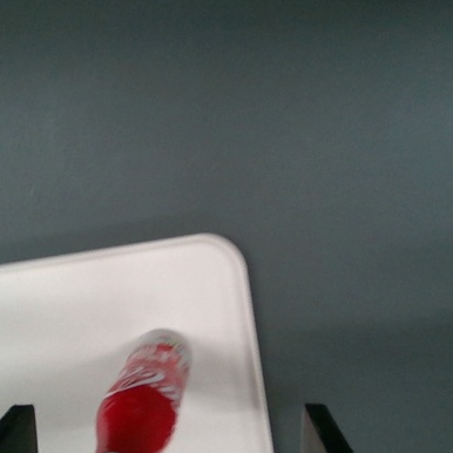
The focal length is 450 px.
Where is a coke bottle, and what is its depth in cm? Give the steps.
Pixel: (135, 427)
Edge pixels: (96, 416), (169, 440)
Size in pixels = √((169 - 96)² + (440 - 416)²) = 77 px
Real size ≈ 4.3 cm
Distance from the camera = focal length · real size / size in pixels = 450 · 4.3 / 77 = 25.1 cm
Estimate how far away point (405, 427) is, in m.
0.374
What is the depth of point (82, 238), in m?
0.361
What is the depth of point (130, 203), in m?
0.354
